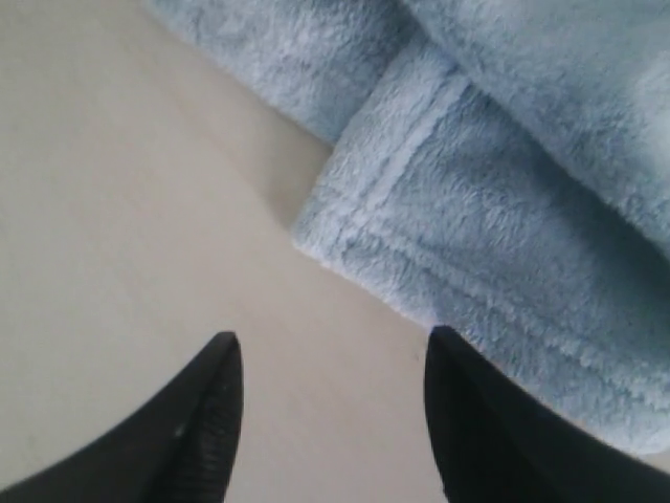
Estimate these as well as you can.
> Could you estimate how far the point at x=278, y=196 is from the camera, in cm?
It's about 17.1 cm away.
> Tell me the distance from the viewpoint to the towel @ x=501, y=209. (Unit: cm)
15.0 cm or so.
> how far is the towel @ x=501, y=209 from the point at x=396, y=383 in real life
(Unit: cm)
About 6.4 cm, straight-line.
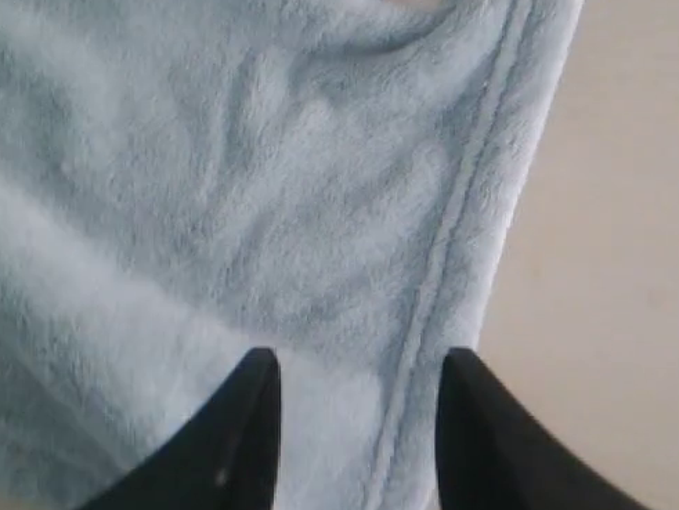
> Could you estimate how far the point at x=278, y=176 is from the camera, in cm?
It's about 23.9 cm away.
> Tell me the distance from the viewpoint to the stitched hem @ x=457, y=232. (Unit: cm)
23.7 cm or so.
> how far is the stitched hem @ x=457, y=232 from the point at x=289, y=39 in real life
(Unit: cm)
About 9.1 cm, straight-line.
